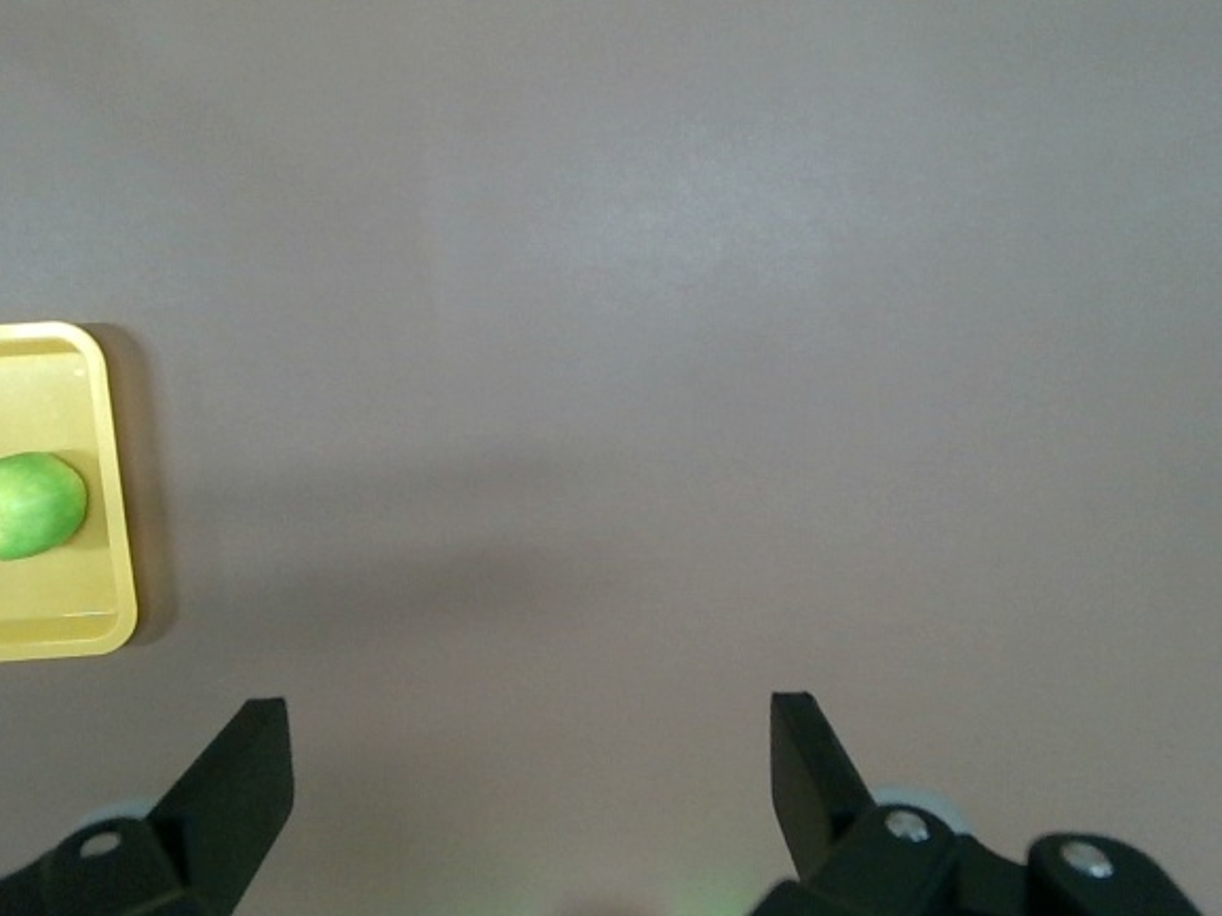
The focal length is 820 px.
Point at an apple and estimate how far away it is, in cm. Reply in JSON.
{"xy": [20, 505], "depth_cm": 59.2}
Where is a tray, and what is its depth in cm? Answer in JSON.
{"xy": [11, 623], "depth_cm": 66.8}
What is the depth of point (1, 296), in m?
0.64
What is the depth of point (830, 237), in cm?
63.7
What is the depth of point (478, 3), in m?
0.61
